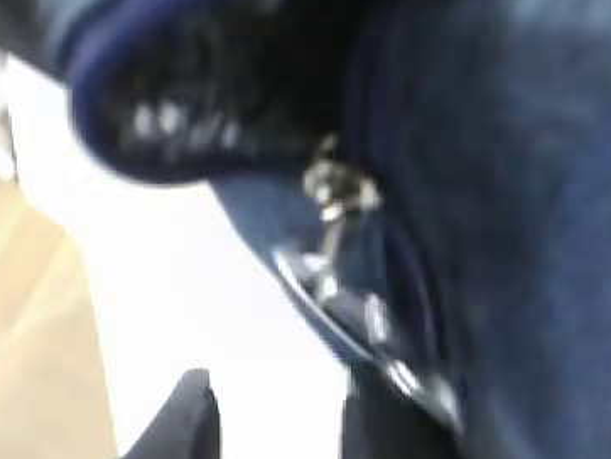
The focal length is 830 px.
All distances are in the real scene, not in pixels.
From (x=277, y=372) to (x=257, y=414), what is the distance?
0.044 ft

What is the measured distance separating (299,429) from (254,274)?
6.4 cm

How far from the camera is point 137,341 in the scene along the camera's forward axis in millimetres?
284

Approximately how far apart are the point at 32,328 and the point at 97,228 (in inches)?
51.23

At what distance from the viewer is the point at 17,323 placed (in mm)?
1566

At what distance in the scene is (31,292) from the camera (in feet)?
5.212

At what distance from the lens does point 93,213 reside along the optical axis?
12.99 inches

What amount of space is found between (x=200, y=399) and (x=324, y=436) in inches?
5.04

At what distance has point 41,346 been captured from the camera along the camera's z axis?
1.504m

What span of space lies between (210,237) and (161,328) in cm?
3.7

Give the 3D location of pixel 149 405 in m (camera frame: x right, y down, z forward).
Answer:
(-0.050, 0.056, 0.262)

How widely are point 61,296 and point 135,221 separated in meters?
1.291

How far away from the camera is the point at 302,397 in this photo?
23.5cm

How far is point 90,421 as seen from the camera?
1.360 meters

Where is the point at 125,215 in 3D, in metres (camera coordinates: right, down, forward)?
(-0.070, -0.006, 0.321)

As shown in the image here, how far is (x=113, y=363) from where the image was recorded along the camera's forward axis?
28.5 centimetres

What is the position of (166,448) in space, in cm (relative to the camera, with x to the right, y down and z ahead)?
(-1.5, 2.4, 9.1)

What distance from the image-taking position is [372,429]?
97 millimetres
